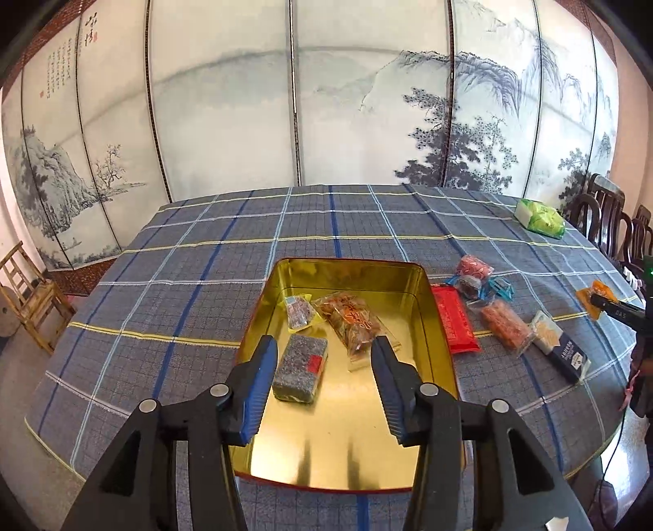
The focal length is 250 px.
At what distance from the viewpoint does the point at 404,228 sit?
0.454 m

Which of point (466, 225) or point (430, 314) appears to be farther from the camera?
point (466, 225)

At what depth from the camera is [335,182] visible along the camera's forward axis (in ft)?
2.599

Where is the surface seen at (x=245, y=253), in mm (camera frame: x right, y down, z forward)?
(-133, -41, 402)

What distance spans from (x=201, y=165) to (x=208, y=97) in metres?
0.240

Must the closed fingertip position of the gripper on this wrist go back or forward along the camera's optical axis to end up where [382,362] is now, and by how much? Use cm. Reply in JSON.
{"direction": "back", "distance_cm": 3.6}

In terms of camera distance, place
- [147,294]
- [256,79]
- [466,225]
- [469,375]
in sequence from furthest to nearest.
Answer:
[256,79] > [466,225] > [147,294] > [469,375]

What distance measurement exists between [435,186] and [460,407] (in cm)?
87.7

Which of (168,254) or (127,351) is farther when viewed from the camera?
(168,254)

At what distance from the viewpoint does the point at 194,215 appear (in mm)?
543

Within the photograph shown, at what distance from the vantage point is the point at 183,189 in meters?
0.768

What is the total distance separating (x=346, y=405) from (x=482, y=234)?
17.15 inches

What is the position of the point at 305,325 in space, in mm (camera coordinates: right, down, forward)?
(-21, 50, 262)

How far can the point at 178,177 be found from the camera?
73.7cm

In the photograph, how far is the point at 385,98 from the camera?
0.605 m

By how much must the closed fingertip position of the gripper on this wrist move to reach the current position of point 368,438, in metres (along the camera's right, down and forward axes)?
(0.037, 0.101, 0.050)

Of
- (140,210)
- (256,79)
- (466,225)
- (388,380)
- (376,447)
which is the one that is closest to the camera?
(388,380)

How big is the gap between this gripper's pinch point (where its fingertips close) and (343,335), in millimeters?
131

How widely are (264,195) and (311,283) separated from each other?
1.273 feet

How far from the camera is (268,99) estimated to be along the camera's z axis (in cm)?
60.4

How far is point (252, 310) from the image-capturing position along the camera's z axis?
30.1 cm

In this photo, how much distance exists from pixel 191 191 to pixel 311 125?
1.573 ft

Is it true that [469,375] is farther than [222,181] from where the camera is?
No

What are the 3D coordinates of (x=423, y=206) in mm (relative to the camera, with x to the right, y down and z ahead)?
(228, -167, 536)

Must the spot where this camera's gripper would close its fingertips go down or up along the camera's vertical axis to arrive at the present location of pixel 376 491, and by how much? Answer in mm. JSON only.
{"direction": "down", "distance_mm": 99}

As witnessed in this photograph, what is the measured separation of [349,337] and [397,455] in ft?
0.418

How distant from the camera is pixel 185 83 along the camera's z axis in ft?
1.719
